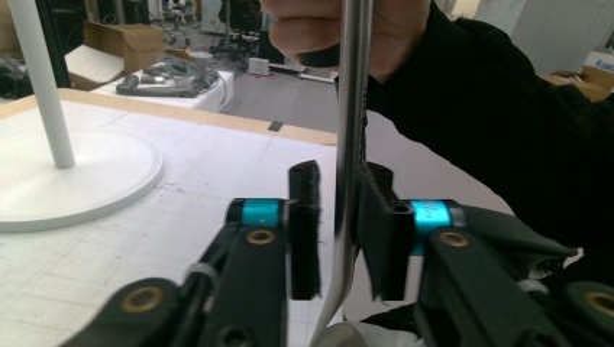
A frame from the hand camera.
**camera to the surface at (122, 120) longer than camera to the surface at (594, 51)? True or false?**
False

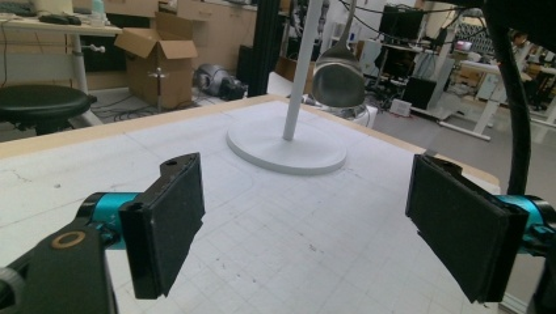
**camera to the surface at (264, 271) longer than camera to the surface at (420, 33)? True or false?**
False

